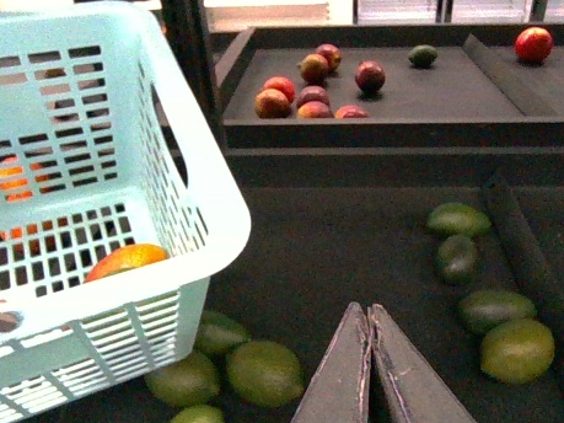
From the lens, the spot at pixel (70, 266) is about 47.4 centimeters away.
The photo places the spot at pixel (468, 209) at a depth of 73.0 centimeters.
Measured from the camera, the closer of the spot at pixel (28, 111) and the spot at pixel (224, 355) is the spot at pixel (28, 111).
